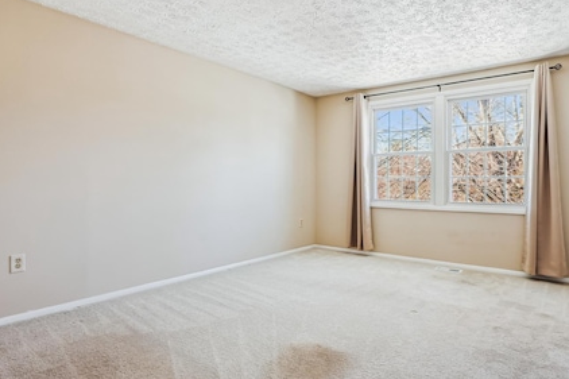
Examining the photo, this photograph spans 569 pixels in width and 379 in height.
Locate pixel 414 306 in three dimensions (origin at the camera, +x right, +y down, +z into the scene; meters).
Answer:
(1.08, 0.97, 2.98)

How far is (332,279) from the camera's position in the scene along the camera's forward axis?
12.7 feet

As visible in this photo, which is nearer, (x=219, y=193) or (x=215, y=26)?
(x=215, y=26)

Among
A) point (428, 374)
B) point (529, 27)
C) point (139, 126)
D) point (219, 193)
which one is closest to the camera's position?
point (428, 374)

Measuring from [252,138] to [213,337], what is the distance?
2712 mm

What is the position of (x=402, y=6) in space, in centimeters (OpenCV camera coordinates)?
(88, -136, 265)

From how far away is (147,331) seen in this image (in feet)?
8.70

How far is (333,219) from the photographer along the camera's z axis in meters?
5.48

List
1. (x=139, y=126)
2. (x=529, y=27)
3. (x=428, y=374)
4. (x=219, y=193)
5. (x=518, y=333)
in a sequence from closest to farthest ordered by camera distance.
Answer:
(x=428, y=374), (x=518, y=333), (x=529, y=27), (x=139, y=126), (x=219, y=193)

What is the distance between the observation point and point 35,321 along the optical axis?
113 inches

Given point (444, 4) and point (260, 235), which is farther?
point (260, 235)

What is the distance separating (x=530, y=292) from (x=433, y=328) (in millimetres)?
1459

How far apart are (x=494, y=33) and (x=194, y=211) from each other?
3342 millimetres

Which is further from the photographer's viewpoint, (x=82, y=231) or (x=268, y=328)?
(x=82, y=231)

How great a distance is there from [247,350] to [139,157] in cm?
214

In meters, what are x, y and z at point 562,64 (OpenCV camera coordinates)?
(2.89, -1.30, 3.57)

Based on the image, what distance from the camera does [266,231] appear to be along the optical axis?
4873 mm

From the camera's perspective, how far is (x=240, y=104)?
14.8 ft

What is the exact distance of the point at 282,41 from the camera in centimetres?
344

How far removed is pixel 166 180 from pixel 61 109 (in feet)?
3.50

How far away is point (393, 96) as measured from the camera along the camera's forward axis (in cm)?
486

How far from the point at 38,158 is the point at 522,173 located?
467 centimetres

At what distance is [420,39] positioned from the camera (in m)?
3.26
